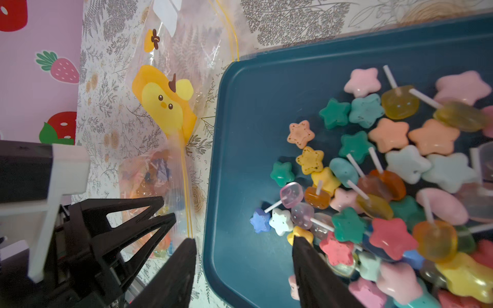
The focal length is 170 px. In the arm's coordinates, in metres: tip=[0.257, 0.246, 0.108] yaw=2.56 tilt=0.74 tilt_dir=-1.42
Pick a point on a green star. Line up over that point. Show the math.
Green star: pixel (334, 112)
Going straight down, the gripper lands at: (288, 213)
Error right in the image ≈ 0.041 m
Error up in the image ≈ 0.085 m
Image right, in the arm's axes = (cos(yaw), sin(yaw)) = (cos(2.56), sin(2.56)) = (-0.836, 0.549)
Image up, in the arm's axes = (-sin(yaw), cos(yaw)) = (-0.549, -0.836)
Move = error right * image right + error up * image up = 0.041 * (-0.836, 0.549) + 0.085 * (-0.549, -0.836) = (-0.081, -0.049) m
New position = tip + move = (0.257, 0.246) + (-0.081, -0.049) = (0.176, 0.197) m
Length of the move = sqrt((-0.081)^2 + (-0.049)^2) = 0.095 m
Lined up before the move (within 0.02 m)? 0.095 >= 0.02, so no
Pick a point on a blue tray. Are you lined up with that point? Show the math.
Blue tray: pixel (276, 88)
Going straight down, the gripper lands at: (288, 213)
Error right in the image ≈ -0.014 m
Error up in the image ≈ 0.120 m
Image right, in the arm's axes = (cos(yaw), sin(yaw)) = (cos(2.56), sin(2.56)) = (-0.836, 0.549)
Image up, in the arm's axes = (-sin(yaw), cos(yaw)) = (-0.549, -0.836)
Move = error right * image right + error up * image up = -0.014 * (-0.836, 0.549) + 0.120 * (-0.549, -0.836) = (-0.054, -0.108) m
New position = tip + move = (0.257, 0.246) + (-0.054, -0.108) = (0.203, 0.138) m
Length of the move = sqrt((-0.054)^2 + (-0.108)^2) = 0.121 m
Lined up (within 0.02 m)? 0.121 >= 0.02, so no
